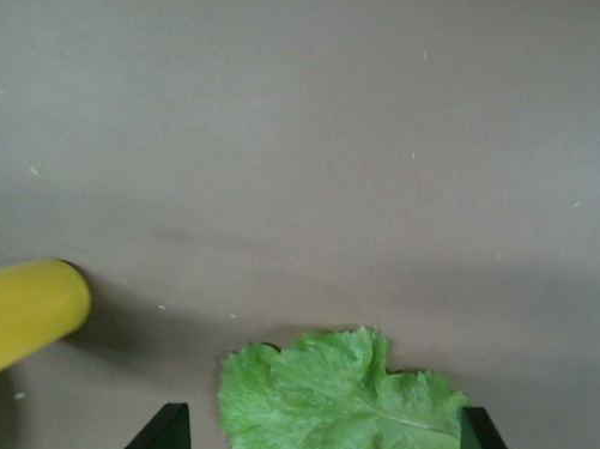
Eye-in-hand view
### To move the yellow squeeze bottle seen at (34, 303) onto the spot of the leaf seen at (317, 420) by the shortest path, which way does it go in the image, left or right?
Right

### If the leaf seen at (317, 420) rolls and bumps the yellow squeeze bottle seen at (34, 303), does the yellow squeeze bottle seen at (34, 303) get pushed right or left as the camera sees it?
Left

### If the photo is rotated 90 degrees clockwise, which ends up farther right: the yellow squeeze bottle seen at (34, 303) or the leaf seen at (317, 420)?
The yellow squeeze bottle

